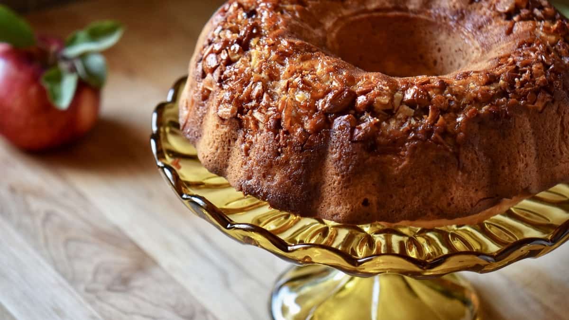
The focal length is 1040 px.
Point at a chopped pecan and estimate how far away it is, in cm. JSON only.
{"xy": [336, 101], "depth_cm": 51.0}
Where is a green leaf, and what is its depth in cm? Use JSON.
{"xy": [93, 39], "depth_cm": 74.9}
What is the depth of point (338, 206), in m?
0.515
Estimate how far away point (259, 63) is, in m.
0.532
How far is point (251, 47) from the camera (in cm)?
54.1
